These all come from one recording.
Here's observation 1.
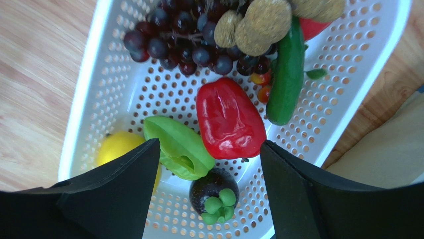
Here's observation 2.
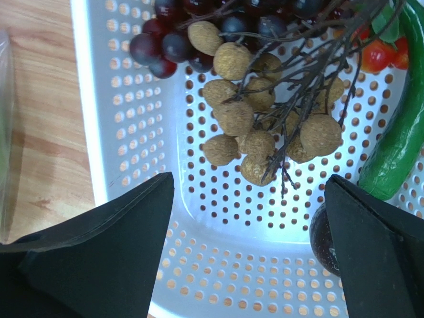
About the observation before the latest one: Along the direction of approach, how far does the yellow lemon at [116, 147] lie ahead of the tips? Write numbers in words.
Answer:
four centimetres
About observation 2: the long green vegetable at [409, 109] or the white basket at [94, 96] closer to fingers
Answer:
the white basket
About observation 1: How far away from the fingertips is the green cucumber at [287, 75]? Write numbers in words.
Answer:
eleven centimetres
